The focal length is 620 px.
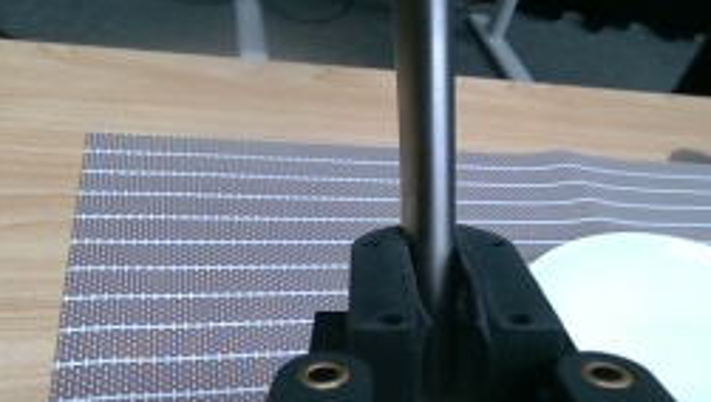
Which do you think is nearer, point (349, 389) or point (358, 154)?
point (349, 389)

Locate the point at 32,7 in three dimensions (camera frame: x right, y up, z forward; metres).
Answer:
(-0.757, 0.453, 1.485)

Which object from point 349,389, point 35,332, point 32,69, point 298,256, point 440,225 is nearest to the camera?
point 349,389

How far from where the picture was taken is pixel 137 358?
19.0 centimetres

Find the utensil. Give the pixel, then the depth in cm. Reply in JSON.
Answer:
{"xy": [423, 120], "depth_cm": 9.2}

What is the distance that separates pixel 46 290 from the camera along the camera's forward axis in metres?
0.20

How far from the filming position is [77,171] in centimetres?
24.5

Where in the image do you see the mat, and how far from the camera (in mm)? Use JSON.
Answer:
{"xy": [219, 259], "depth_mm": 227}

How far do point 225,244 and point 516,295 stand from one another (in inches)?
6.51

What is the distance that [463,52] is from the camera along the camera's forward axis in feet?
5.90

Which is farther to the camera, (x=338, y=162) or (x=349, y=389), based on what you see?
(x=338, y=162)

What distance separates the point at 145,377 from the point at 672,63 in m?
2.31

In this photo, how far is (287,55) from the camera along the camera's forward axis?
1.57 meters

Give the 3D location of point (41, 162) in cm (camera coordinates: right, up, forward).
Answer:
(-12.3, 1.5, 24.4)

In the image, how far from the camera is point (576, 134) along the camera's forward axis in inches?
13.83

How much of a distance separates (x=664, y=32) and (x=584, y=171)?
2.29 m

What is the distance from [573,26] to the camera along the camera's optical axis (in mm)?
2140

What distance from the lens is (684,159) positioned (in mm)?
357

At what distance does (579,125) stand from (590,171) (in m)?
0.04
